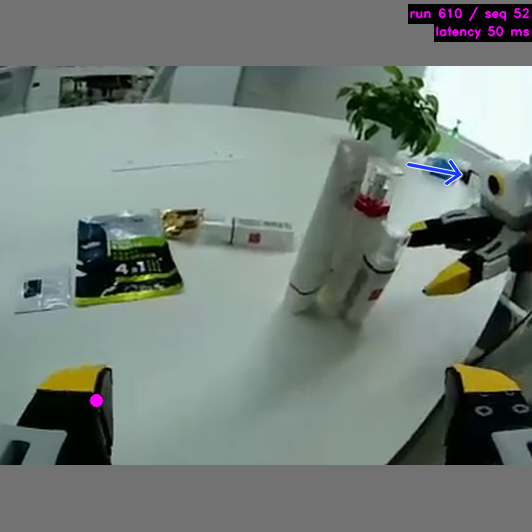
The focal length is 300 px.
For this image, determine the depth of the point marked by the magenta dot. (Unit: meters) 0.081 m
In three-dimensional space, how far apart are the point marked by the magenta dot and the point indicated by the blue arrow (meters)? 1.641 m
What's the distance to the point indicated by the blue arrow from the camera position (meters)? 1.254 m
